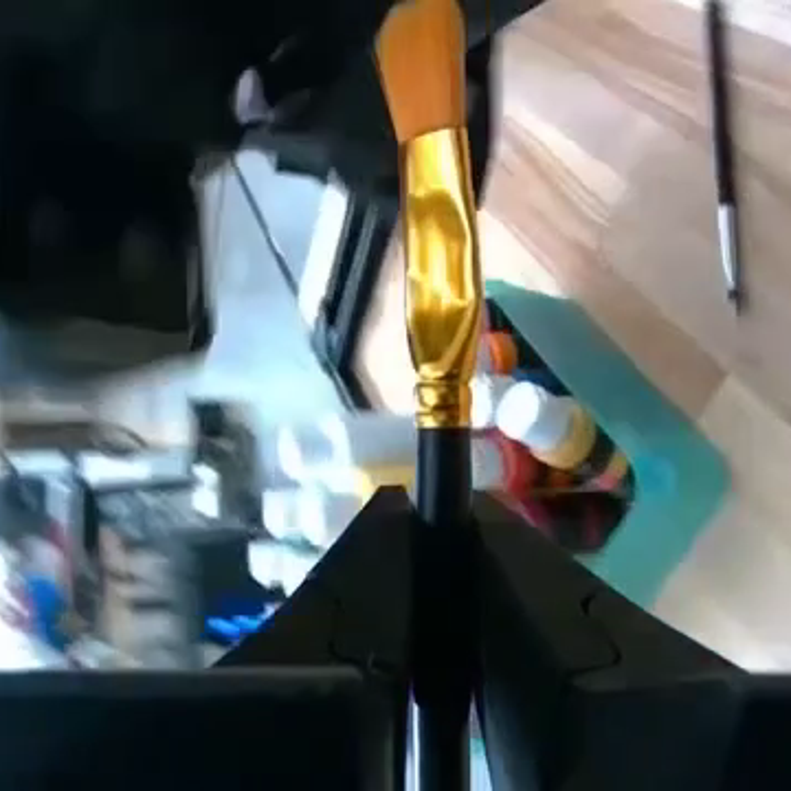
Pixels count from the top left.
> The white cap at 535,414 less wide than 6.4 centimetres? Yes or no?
yes
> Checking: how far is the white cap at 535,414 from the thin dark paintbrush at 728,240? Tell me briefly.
About 12.8 centimetres, straight-line.
